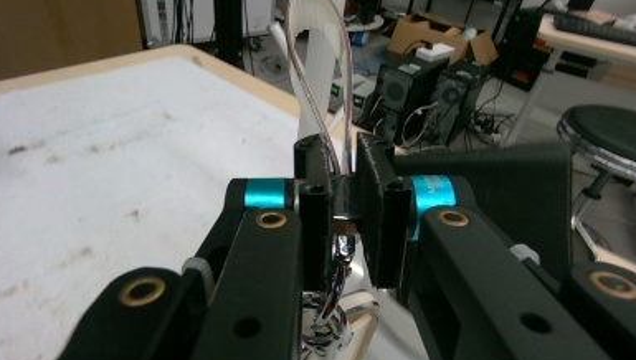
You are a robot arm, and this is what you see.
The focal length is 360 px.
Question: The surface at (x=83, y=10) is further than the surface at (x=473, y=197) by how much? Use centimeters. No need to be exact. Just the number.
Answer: 83

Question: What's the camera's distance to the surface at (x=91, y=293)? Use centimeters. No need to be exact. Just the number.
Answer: 25

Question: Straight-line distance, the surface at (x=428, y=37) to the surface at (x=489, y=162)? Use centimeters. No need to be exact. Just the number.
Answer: 241

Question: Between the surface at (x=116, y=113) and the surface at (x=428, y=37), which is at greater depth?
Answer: surface at (x=428, y=37)

